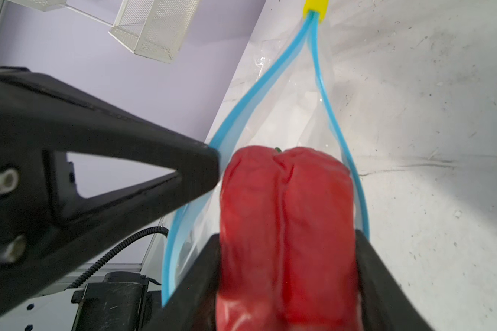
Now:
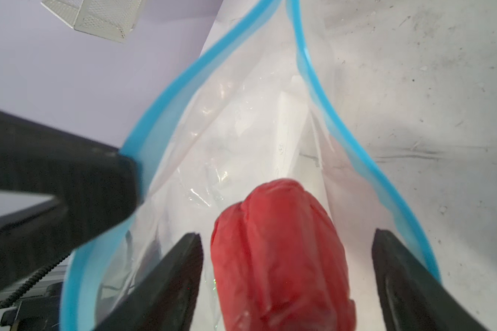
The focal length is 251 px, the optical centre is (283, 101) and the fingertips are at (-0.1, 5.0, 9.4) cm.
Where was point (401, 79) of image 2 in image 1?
[419, 94]
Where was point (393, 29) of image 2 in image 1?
[411, 48]
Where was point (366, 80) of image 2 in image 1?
[386, 95]
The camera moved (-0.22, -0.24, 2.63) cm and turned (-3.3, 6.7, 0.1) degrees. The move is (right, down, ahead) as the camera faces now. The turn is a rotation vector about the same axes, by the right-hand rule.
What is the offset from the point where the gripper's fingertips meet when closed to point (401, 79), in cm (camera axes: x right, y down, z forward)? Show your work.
Same point in image 1: (419, 94)
Lens distortion: small
With the camera's turn undone = (419, 94) rotated by (3.3, -6.7, -0.1) degrees = (383, 80)
Shift in x = 383 - 401 = -18 px
Pixels from centre = 383 - 283 = 100 px
Depth = (focal length · move right - pixels from centre · move ahead) / shift = (251 · (-0.22) - 100 · 2.63) / (-18) = (-55.22 - 263) / (-18) = -318.22 / (-18) = 17.7 cm
Right of the camera ≈ 8.3 cm
Down from the camera ≈ -1.4 cm
From the fingertips = (right, down, depth) - fingertips = (8.3, -1.4, 17.7) - (-0.1, 5.0, 9.4) = (8.4, -6.4, 8.3) cm
Between the fingers? no
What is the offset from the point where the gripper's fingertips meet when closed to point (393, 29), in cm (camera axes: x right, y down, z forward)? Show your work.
Same point in image 1: (411, 48)
Lens distortion: small
With the camera's turn undone = (411, 48) rotated by (3.3, -6.7, -0.1) degrees = (377, 36)
Shift in x = 377 - 393 = -16 px
Pixels from centre = 377 - 283 = 94 px
Depth = (focal length · move right - pixels from centre · move ahead) / shift = (251 · (-0.22) - 94 · 2.63) / (-16) = (-55.22 - 247.22) / (-16) = -302.44 / (-16) = 18.9 cm
Right of the camera ≈ 8.3 cm
Down from the camera ≈ -5.1 cm
From the fingertips = (right, down, depth) - fingertips = (8.3, -5.1, 18.9) - (-0.1, 5.0, 9.4) = (8.4, -10.1, 9.5) cm
Between the fingers? no
